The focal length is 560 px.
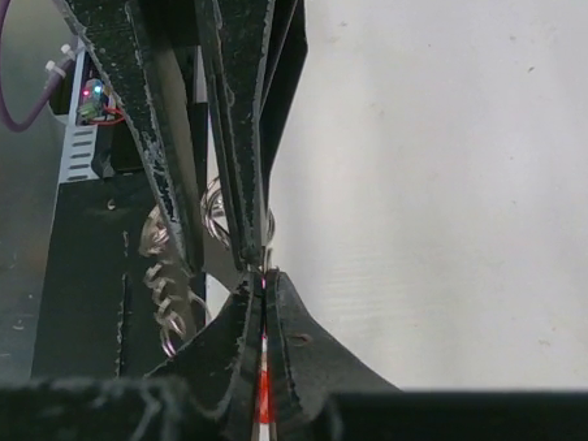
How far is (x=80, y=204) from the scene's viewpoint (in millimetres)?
452

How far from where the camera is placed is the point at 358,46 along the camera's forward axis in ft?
1.634

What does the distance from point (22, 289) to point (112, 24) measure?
0.354 meters

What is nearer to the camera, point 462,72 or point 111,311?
point 111,311

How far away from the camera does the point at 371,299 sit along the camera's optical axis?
39.9 cm

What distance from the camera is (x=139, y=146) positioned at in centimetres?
14.2

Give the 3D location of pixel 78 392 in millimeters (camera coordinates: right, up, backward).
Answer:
(-13, -10, -33)

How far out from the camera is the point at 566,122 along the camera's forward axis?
17.59 inches

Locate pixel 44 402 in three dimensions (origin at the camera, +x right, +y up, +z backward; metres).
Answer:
(-0.015, -0.011, -0.032)

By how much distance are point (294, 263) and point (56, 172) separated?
8.73 inches

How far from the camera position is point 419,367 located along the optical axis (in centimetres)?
37.7

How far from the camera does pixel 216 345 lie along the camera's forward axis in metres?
0.093

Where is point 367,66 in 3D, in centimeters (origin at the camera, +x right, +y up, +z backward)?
(6.3, 13.2, -48.7)

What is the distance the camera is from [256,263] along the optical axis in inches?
6.00

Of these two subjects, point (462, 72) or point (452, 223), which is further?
point (462, 72)

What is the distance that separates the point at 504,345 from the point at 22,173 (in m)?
0.404

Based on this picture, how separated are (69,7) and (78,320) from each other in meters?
0.327

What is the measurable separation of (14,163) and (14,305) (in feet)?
0.431

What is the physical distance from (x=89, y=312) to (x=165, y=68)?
0.301m

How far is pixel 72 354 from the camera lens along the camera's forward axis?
0.399m

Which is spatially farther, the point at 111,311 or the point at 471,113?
the point at 471,113

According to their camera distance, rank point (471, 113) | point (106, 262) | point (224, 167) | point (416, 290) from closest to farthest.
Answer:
point (224, 167) → point (416, 290) → point (106, 262) → point (471, 113)

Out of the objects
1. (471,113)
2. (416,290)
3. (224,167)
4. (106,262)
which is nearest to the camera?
(224,167)
